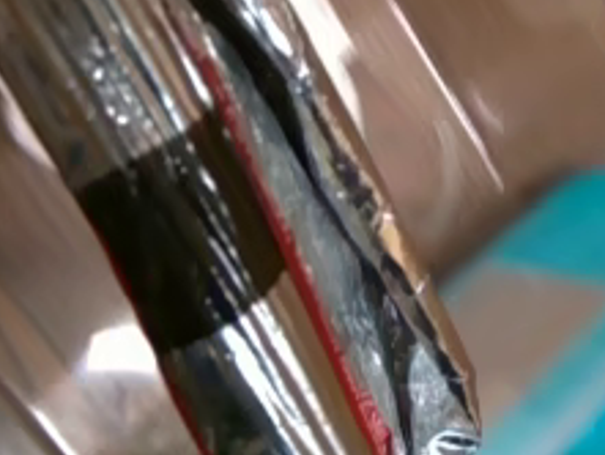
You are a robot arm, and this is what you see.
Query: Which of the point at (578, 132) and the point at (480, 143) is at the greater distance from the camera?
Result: The point at (480, 143).
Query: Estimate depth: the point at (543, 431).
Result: About 7.5 inches.
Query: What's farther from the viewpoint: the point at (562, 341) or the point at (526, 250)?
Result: The point at (526, 250).
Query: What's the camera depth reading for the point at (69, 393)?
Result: About 9.9 inches.
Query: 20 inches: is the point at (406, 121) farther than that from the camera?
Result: No.
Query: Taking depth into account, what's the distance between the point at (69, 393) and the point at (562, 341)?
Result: About 5.2 inches.
